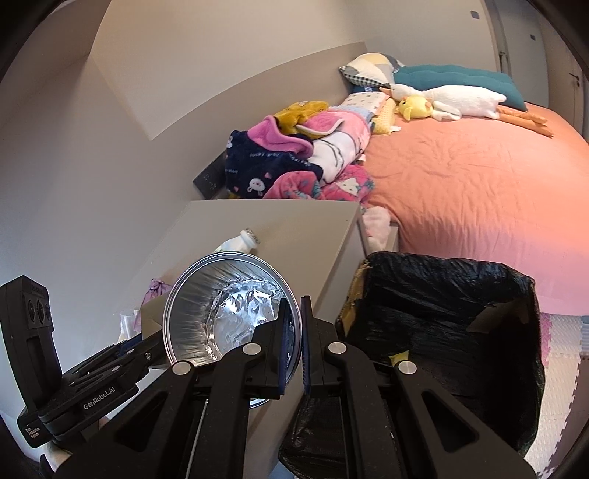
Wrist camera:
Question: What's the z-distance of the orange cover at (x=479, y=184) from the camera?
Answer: 58 centimeters.

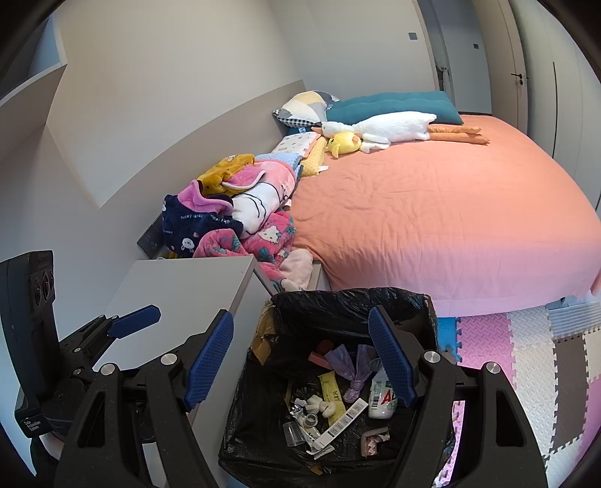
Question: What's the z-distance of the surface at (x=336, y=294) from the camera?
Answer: 42 centimeters.

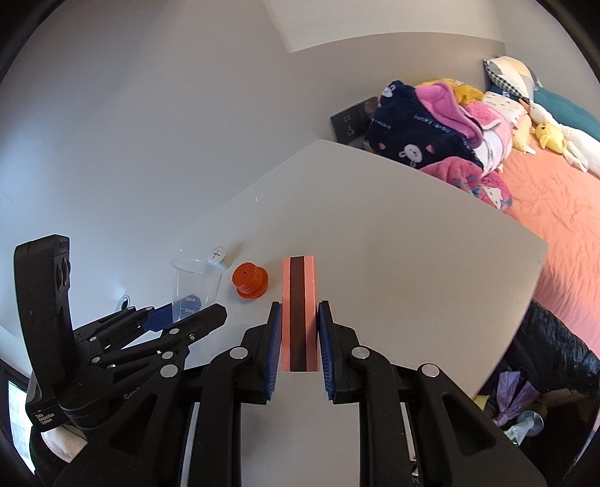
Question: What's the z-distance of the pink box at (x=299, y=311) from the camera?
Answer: 12 centimeters.

